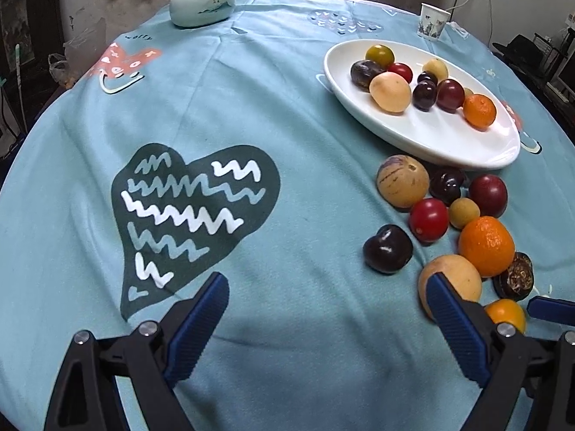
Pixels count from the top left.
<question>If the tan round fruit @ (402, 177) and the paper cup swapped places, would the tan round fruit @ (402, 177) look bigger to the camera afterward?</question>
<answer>No</answer>
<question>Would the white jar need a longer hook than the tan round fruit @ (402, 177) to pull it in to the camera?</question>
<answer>Yes</answer>
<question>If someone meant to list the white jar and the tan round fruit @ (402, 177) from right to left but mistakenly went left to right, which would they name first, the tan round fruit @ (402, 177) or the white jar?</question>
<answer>The white jar</answer>
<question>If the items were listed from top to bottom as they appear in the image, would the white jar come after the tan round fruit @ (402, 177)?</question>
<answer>No</answer>
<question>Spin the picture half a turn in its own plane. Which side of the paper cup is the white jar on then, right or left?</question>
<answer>Right</answer>
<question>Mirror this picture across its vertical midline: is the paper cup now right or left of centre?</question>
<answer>Left</answer>
